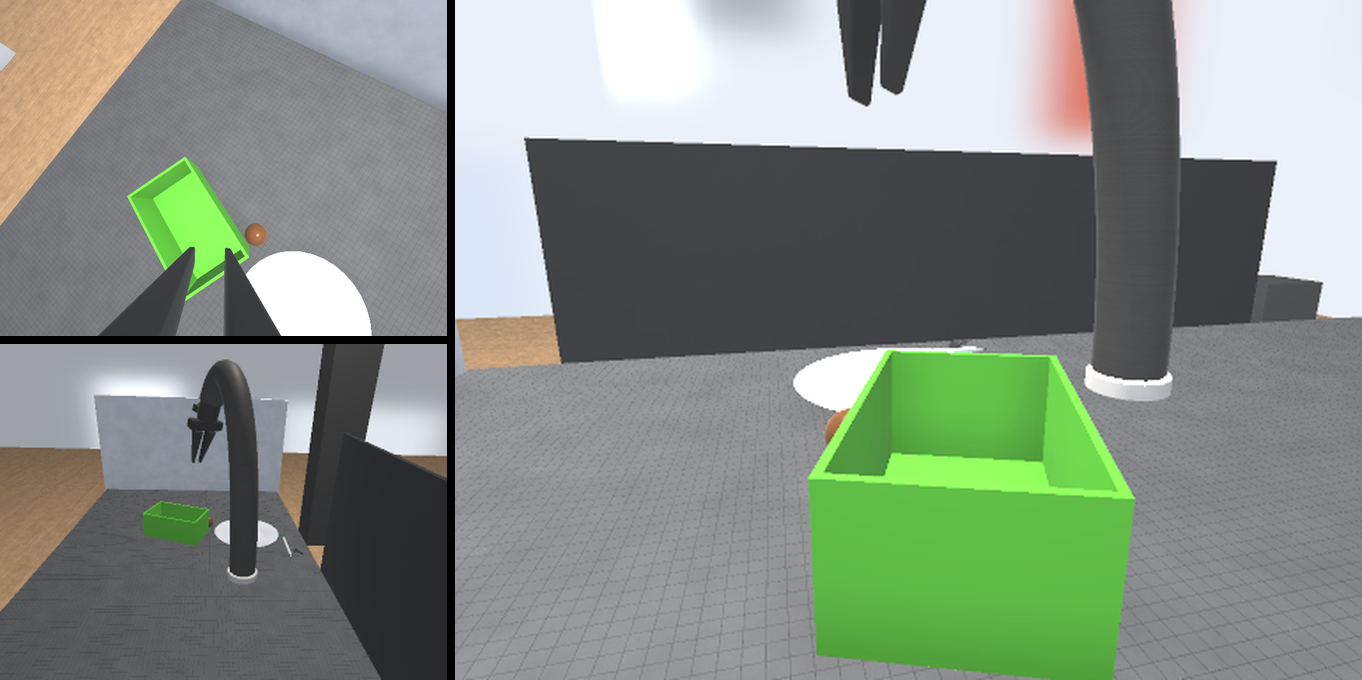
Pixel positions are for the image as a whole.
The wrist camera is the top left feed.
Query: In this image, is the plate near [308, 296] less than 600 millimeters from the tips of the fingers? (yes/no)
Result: yes
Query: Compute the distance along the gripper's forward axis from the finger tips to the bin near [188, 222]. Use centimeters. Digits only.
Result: 26.0
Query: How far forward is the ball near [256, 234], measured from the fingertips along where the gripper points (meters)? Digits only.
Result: 0.202
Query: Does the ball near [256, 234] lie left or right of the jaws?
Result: right
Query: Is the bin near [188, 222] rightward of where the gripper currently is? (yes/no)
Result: no
